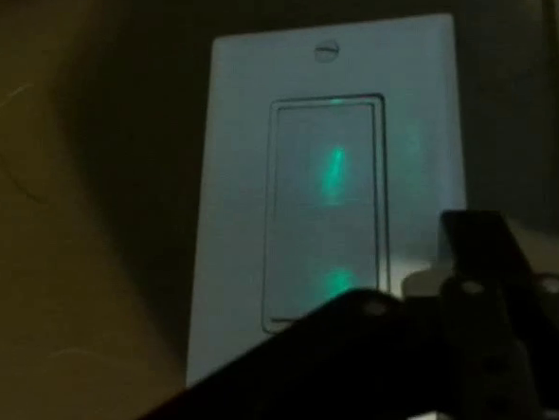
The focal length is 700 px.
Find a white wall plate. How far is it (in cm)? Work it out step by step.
Pixel: (333, 139)
Endpoints: (200, 207), (463, 188)
Size in the image = √((463 − 200)² + (207 − 188)²) = 264 px
Actual size ≈ 7.3 cm
Distance = focal length × actual size ÷ size in the image = 700 × 7.3 ÷ 264 = 19.4 cm
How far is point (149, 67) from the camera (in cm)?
22.2
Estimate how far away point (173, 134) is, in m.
0.21
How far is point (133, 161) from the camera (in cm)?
21.1
